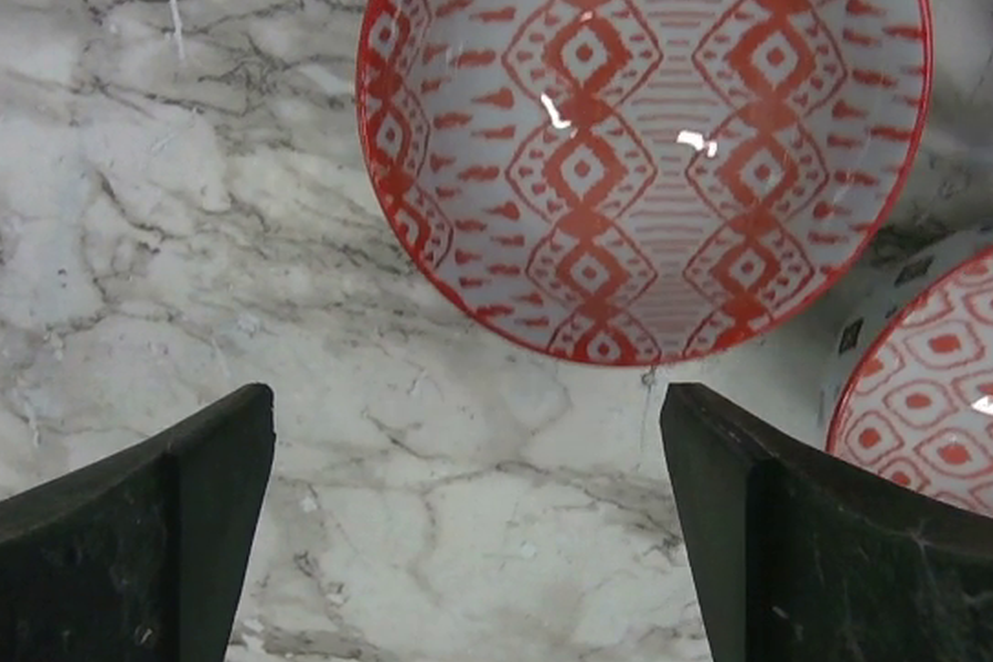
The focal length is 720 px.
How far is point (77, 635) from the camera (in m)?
0.078
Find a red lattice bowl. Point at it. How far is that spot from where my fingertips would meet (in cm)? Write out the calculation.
Where the fingertips would meet: at (467, 395), depth ≈ 14.9 cm
Red lattice bowl: at (640, 83), depth ≈ 19.2 cm
Ahead = object depth − fingertip depth = 19.2 − 14.9 = 4.3 cm
Right of the fingertips ≈ 4.4 cm
Down from the fingertips ≈ -7.8 cm
Total distance = √(ahead² + right² + down²) = √(4.3² + 4.4² + (-7.8)²) = 9.9 cm
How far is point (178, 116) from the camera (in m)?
0.208
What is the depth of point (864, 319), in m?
0.184
